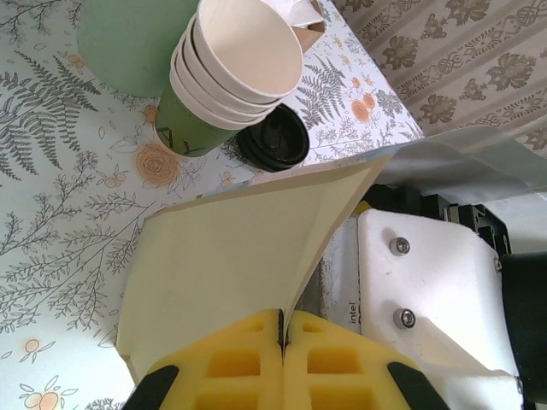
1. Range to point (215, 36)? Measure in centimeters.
Approximately 26.0 centimeters.
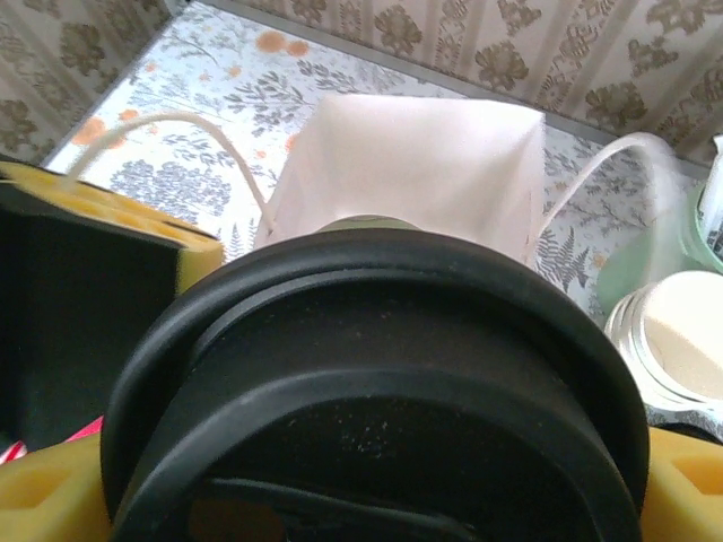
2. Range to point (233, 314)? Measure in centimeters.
Approximately 6.2 centimeters.
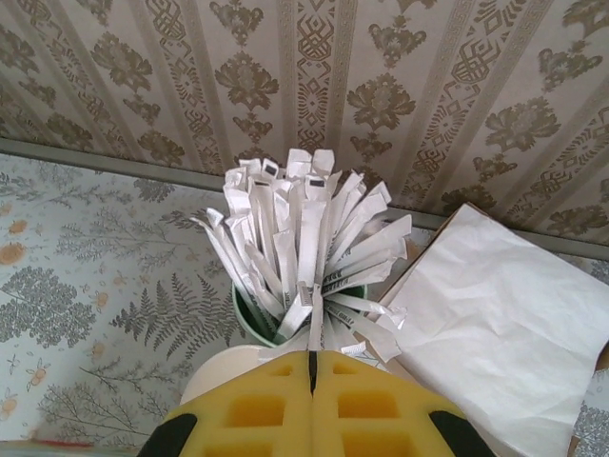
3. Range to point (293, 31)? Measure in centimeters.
Approximately 33.2 centimeters.
